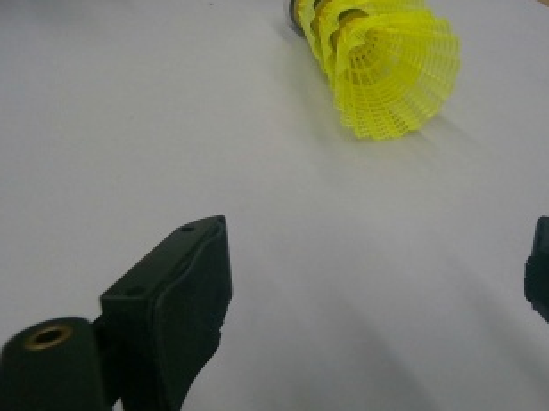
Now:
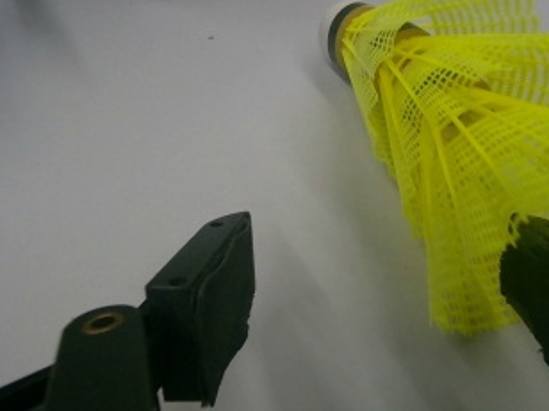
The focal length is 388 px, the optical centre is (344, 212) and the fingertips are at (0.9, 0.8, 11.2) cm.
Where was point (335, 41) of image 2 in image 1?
[295, 6]
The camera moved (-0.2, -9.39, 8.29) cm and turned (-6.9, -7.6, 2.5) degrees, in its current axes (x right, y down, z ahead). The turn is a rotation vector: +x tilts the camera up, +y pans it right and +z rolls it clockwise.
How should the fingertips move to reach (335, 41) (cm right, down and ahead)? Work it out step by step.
Same point in image 1: (295, 6)
Lens distortion: small
Without the rotation = (295, 6) rotated by (6.9, 7.6, -2.5) degrees = (334, -54)
Shift in y = -54 - 41 = -95 px
Pixels from centre = -54 - 212 = -266 px
Depth = (focal length * move down - pixels from centre * move ahead) / shift = (388 * (-9.39) - (-266) * 8.29) / (-95) = (-3643.32 - (-2205.14)) / (-95) = -1438.18 / (-95) = 15.1 cm
Right of the camera = (x - centre x) * depth / focal length = (335 - 344) * 15.1 / 388 = -0.4 cm
Down from the camera = (y - centre y) * depth / focal length = (41 - 212) * 15.1 / 388 = -6.7 cm
Offset = (right, down, depth) - fingertips = (-0.4, -6.7, 15.1) - (0.9, 0.8, 11.2) = (-1.3, -7.5, 3.9) cm
If I closed now, would that point be between the fingertips? no
